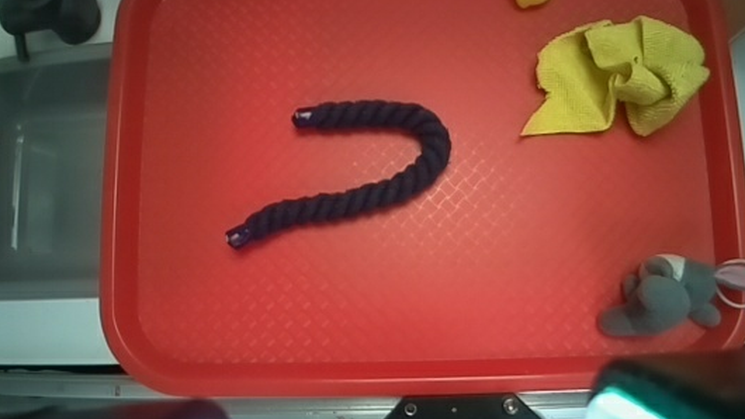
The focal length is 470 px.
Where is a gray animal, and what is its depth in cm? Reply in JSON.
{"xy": [665, 297], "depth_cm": 25.0}
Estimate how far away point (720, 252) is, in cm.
29.8
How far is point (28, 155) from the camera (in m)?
0.30
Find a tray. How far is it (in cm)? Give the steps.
Location: (418, 300)
Edges: (105, 166), (743, 161)
Apparent size = √((743 − 105)² + (166 − 161)²) = 638 px
Physical size ≈ 41.1 cm
Distance from the camera = focal length × physical size / apparent size = 470 × 41.1 / 638 = 30.3 cm
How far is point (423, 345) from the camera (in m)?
0.29
